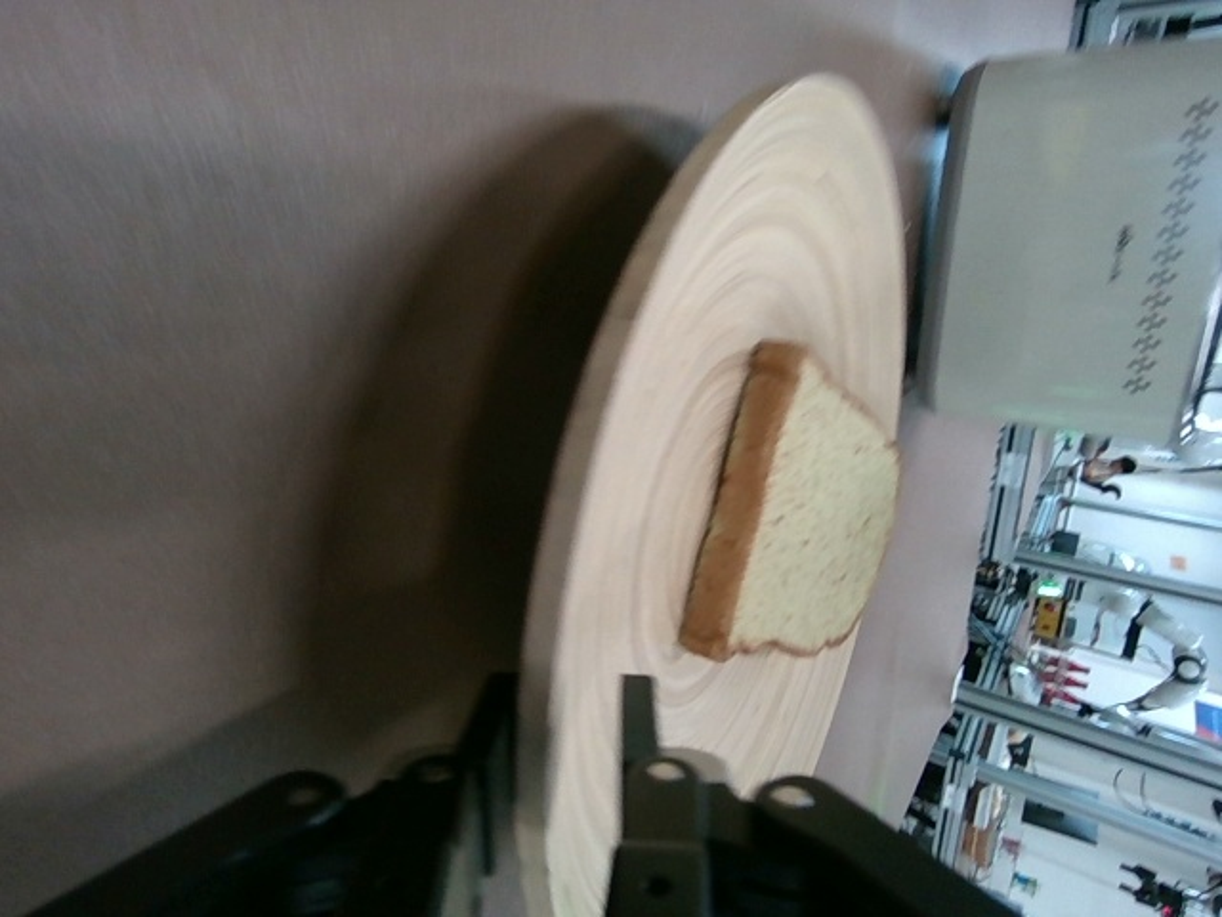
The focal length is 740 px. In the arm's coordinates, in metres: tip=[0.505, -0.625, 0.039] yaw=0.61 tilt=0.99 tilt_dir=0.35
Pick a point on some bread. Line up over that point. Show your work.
Bread: at (804, 507)
Going straight down, the gripper lands at: (562, 743)
Offset right in the image: about 0.149 m
Offset up in the image: about 0.008 m
Image right, in the arm's axes = (cos(yaw), sin(yaw)) = (cos(0.61), sin(0.61)) = (0.820, 0.573)
Image up, in the arm's axes = (-sin(yaw), cos(yaw)) = (-0.573, 0.820)
Move = offset right * image right + offset up * image up = 0.149 * (0.820, 0.573) + 0.008 * (-0.573, 0.820) = (0.118, 0.092) m
New position = tip + move = (0.505, -0.625) + (0.118, 0.092) = (0.623, -0.533) m
Distance to move = sqrt(0.118^2 + 0.092^2) = 0.150 m
Lined up already (within 0.02 m)? 0.150 >= 0.02, so no
